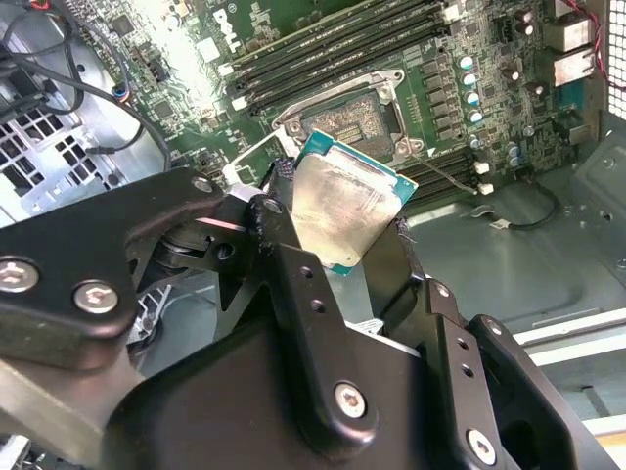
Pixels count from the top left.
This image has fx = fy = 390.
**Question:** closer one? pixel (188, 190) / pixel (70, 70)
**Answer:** Pixel (188, 190).

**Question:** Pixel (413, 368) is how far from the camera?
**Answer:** Estimated at 86 mm.

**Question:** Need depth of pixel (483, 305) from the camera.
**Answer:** Somewhere near 244 mm.

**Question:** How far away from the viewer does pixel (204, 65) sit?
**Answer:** The depth is 272 mm.

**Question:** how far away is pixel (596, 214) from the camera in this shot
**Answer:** Estimated at 246 mm.

